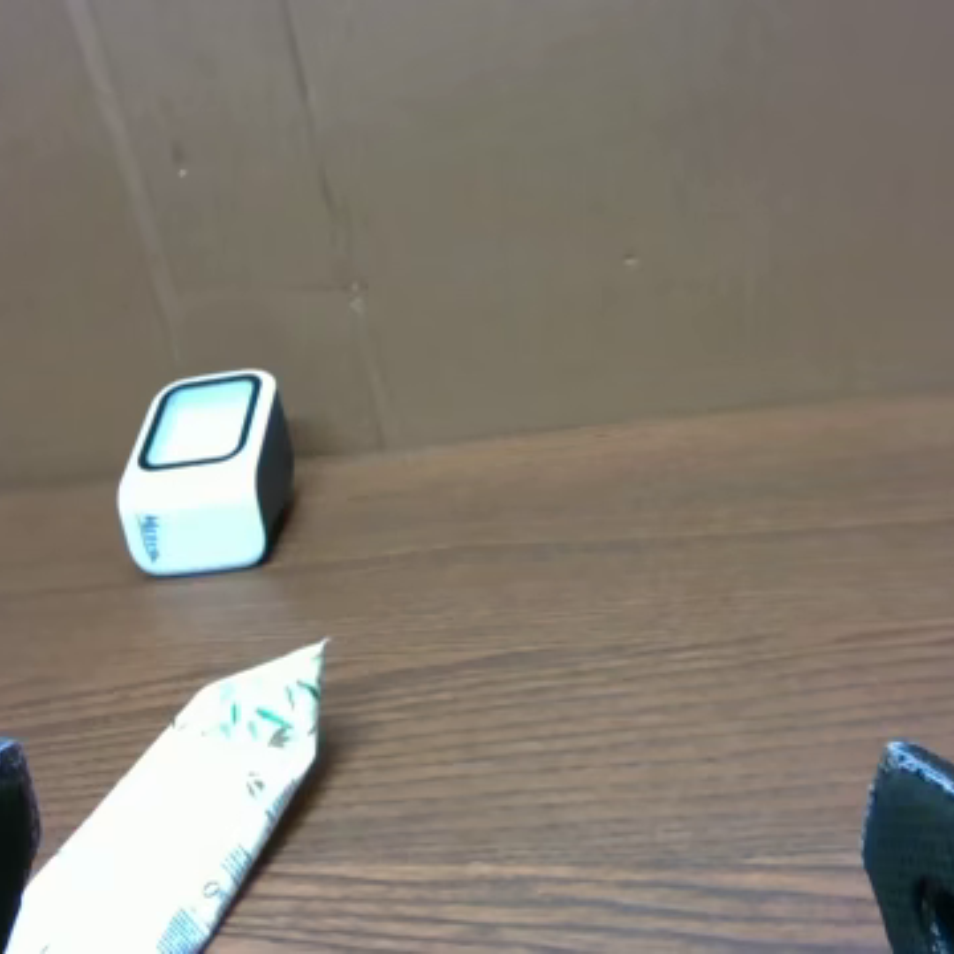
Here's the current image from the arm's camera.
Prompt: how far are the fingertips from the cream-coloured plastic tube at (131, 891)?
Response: Something like 23.4 cm.

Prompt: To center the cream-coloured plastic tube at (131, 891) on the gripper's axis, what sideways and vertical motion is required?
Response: Shift 10.4 cm left and 16.9 cm down.

